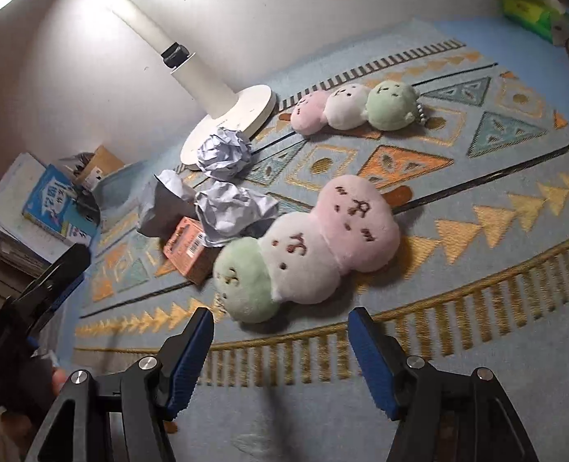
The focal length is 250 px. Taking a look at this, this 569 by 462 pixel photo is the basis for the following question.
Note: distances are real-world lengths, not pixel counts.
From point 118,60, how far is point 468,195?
19.70 inches

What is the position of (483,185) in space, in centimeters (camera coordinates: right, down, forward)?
(12.1, -3.0, 11.8)

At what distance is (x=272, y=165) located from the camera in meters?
0.23

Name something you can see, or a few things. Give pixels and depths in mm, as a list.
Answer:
- orange carton (188, 249): 197 mm
- smaller dango plush (352, 108): 176 mm
- crumpled paper ball (231, 212): 154 mm
- woven mat (482, 268): 99 mm

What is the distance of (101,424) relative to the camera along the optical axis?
0.149 ft

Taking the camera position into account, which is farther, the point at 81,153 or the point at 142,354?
the point at 81,153

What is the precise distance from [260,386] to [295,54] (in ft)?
1.36

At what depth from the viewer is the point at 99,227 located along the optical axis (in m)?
0.51

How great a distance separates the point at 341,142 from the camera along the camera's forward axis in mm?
199

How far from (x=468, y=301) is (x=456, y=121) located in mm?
136

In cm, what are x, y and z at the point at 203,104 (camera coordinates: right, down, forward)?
(-11.4, -18.4, 31.9)

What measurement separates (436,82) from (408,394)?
250mm

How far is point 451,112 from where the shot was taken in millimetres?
155

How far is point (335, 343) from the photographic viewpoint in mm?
122

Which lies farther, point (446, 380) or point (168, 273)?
point (168, 273)

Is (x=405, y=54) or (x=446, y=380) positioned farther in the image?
(x=405, y=54)

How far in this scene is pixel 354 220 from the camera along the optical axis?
0.12 metres

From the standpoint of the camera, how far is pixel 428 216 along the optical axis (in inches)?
5.10
